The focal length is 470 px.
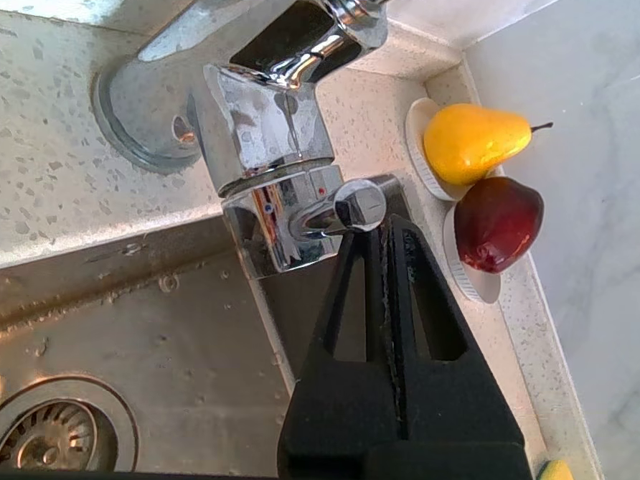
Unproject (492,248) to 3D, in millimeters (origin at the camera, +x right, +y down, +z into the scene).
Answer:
(157, 8, 419)

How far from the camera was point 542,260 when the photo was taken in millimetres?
491

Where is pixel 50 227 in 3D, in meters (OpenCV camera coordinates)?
(-0.093, -0.004, 0.163)

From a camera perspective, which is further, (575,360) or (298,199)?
(575,360)

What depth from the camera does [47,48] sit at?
180 mm

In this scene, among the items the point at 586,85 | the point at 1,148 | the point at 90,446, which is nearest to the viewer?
the point at 1,148

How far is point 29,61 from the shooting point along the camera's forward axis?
0.570 feet

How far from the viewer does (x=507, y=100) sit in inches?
18.86

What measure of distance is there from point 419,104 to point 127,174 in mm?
340

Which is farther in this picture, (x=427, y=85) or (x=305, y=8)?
(x=427, y=85)

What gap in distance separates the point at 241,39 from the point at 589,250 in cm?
42.4

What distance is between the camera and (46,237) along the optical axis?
0.16 meters

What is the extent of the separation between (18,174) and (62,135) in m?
0.02

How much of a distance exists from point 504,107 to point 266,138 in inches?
14.74

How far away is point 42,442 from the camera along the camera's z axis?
0.32 m

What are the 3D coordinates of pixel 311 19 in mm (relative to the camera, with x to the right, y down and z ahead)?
(-3, -82, 172)

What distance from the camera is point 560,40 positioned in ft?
1.45

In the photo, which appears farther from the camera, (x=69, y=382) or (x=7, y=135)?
(x=69, y=382)

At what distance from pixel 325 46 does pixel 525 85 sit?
1.198 ft

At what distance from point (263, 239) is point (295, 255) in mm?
15

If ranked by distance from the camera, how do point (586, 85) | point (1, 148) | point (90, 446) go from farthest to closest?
point (586, 85) → point (90, 446) → point (1, 148)

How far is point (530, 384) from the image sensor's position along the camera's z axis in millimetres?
501

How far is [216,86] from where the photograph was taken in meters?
0.19
